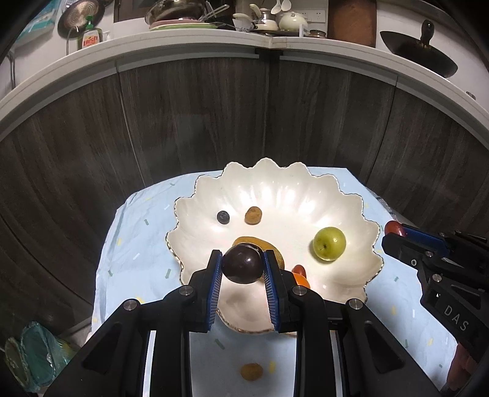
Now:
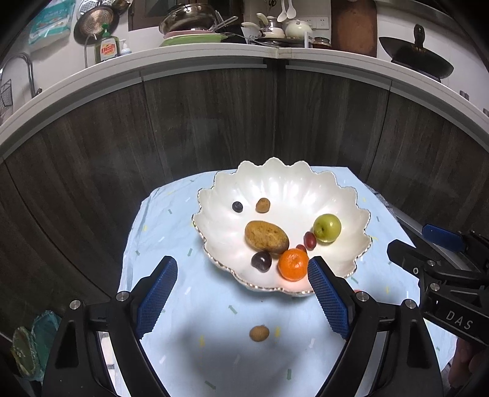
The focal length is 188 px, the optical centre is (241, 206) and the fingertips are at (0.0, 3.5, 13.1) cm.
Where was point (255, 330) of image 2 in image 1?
[245, 369]
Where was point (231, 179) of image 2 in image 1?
[216, 184]
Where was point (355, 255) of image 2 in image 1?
[364, 279]
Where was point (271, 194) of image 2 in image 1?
[262, 202]
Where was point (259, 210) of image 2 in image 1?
[249, 221]
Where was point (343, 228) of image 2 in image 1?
[348, 243]
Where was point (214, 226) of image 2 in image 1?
[194, 242]
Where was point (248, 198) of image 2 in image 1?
[236, 207]
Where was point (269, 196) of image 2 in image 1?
[260, 204]
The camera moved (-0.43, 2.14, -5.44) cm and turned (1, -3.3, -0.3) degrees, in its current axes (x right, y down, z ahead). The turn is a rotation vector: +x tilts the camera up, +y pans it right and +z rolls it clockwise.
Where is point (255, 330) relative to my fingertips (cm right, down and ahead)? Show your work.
Match in image 1: (245, 369)
Lens distortion: too large to triangulate
Estimated depth: about 18.9 cm
Right of the camera: about 1.6 cm
Down from the camera: about 14.8 cm
From the fingertips = (right, down, depth) - fingertips = (1.6, 14.8, 18.9) - (0.0, 3.5, 13.1) = (1.6, 11.3, 5.8) cm
Between the fingers? no
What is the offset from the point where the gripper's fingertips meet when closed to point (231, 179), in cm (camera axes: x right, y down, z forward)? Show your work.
Match in image 1: (216, 184)
Lens distortion: small
With the camera's turn undone = (216, 184) rotated by (-1, 3.3, 0.3) degrees = (227, 187)
Disparity in y = 187 - 179 = 8 px, too small to triangulate
Estimated depth: about 35.8 cm
Right of the camera = (x - centre x) * depth / focal length = (231 - 241) * 35.8 / 188 = -1.9 cm
Down from the camera = (y - centre y) * depth / focal length = (179 - 206) * 35.8 / 188 = -5.1 cm
From the fingertips = (right, down, depth) - fingertips = (-1.9, -5.1, 35.8) - (0.0, 3.5, 13.1) = (-1.9, -8.6, 22.7) cm
Between the fingers? no
